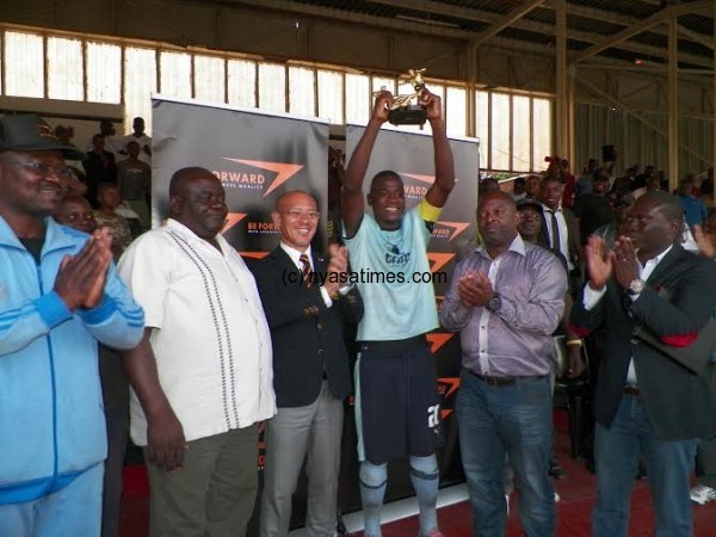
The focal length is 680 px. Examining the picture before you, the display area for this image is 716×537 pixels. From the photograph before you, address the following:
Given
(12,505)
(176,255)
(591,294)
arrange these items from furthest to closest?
(591,294), (176,255), (12,505)

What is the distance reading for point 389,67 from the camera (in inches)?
649

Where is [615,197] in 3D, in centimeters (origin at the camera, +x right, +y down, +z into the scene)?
(364, -101, 959)

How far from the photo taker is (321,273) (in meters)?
3.21

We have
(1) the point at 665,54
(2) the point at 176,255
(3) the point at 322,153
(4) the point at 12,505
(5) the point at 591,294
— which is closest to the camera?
(4) the point at 12,505

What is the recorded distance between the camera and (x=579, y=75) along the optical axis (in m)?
19.4

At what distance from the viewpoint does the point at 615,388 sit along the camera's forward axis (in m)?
2.83

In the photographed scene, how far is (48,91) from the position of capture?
1319 cm

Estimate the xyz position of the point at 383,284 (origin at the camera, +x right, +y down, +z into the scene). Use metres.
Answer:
(0.13, 0.08, 3.32)

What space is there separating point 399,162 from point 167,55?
38.0 ft

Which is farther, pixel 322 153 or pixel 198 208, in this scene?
pixel 322 153

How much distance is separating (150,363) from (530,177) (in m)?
7.09

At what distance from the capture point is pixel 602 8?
15930 millimetres

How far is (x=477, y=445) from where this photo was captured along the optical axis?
10.5ft

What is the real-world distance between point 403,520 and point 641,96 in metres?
19.8

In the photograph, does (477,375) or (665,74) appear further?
(665,74)

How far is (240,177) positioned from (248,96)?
40.2 feet

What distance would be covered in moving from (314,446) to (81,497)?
1.33 meters

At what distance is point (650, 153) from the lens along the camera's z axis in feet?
68.4

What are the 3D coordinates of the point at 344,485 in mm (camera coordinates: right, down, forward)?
(-79, 1243, 3885)

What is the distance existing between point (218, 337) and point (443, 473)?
235cm

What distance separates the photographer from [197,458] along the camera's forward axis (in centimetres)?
241
